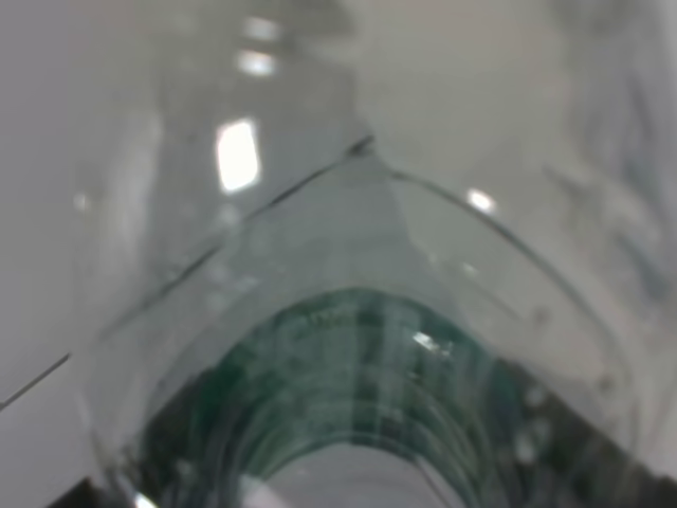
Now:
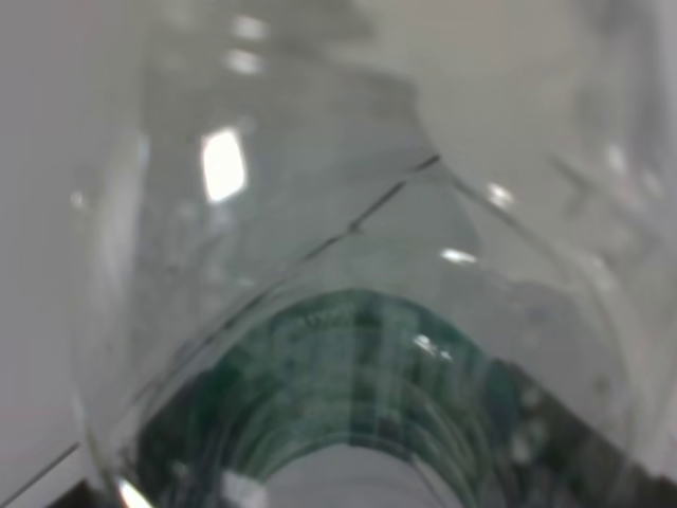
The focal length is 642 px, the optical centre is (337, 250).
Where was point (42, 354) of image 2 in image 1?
out of view
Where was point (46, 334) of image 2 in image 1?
out of view
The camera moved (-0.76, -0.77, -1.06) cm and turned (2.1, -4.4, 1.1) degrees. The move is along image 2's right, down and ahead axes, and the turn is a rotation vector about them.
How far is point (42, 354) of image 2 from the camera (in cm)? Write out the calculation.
Match in image 1: out of view, so can't triangulate
Depth by eye: about 32.8 cm
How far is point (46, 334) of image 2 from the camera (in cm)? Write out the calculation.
Match in image 1: out of view, so can't triangulate
Depth by eye: about 32.9 cm
